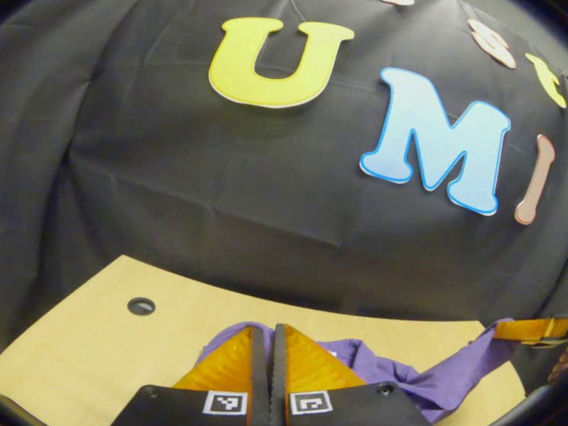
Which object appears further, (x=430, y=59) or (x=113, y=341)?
(x=430, y=59)

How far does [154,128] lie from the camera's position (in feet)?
1.798

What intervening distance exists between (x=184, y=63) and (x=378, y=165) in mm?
604

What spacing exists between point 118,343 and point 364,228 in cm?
56.8

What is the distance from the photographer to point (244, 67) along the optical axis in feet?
1.693

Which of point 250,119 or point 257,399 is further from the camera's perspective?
point 250,119

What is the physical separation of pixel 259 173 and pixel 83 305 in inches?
19.80

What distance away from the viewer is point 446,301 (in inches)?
22.85

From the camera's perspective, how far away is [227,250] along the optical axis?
1.925 ft

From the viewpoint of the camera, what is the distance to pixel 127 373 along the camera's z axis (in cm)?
23.2

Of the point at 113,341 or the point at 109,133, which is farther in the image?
the point at 109,133

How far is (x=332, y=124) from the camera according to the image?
50.7 cm

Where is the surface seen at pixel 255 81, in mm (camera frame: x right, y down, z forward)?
(-65, -370, 517)

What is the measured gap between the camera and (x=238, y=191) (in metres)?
0.552

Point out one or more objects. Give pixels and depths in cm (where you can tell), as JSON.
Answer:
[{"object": "purple garment", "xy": [436, 377]}, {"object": "pale wooden table", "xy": [102, 362], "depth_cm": 22.7}]

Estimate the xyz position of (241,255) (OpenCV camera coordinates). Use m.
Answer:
(-0.104, 0.120, 0.586)

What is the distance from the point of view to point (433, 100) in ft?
1.554

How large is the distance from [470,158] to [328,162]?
0.377m
